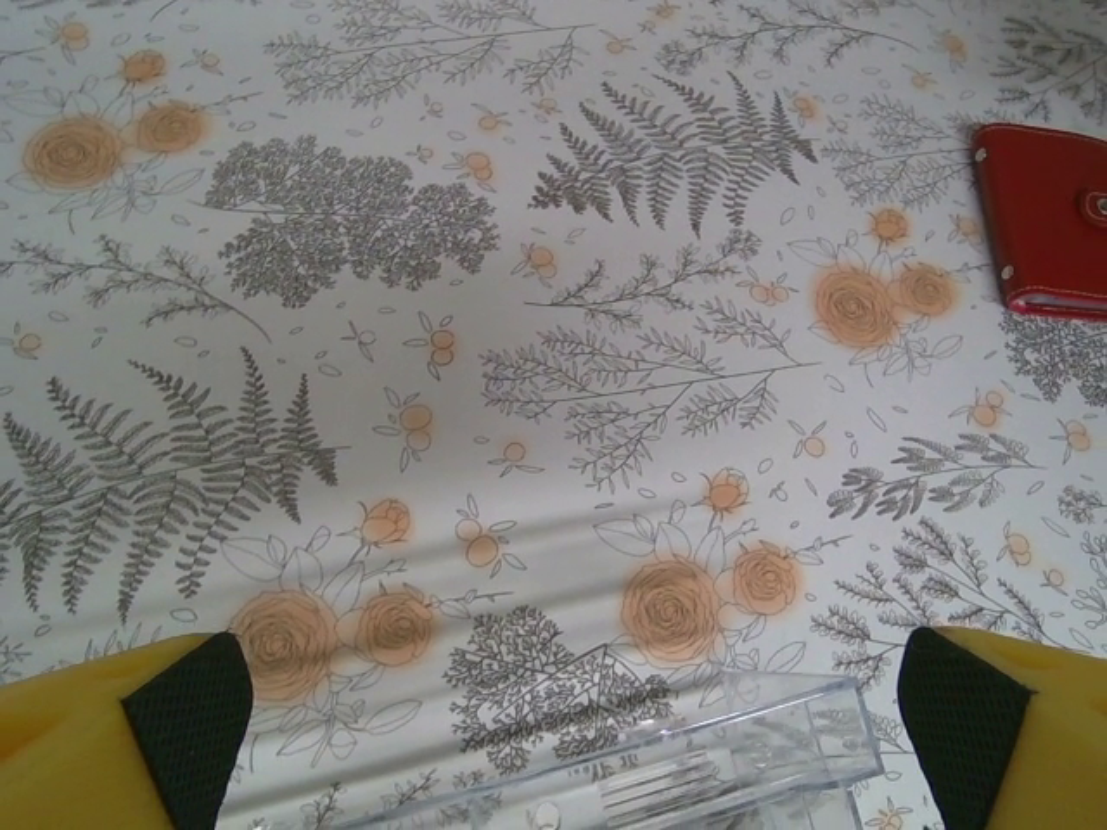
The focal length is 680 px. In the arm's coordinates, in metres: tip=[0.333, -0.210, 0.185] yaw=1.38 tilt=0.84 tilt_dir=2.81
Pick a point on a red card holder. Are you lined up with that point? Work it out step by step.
Red card holder: at (1040, 177)
Spot straight below the gripper: (501, 676)
Gap right in the picture ≈ 0.272 m
Gap up in the picture ≈ 0.236 m
Picture right, in the arm's axes = (cos(yaw), sin(yaw)) = (cos(1.38), sin(1.38)) = (0.190, 0.982)
Picture up, in the arm's axes = (-sin(yaw), cos(yaw)) = (-0.982, 0.190)
Move = gap right · picture right + gap up · picture up = 0.272 · (0.190, 0.982) + 0.236 · (-0.982, 0.190) = (-0.180, 0.312) m
Target = tip + move = (0.333, -0.210) + (-0.180, 0.312) = (0.153, 0.102) m
Distance to move = √((-0.180)² + 0.312²) = 0.360 m
Lined up (within 0.02 m)? 0.360 ≥ 0.02, so no
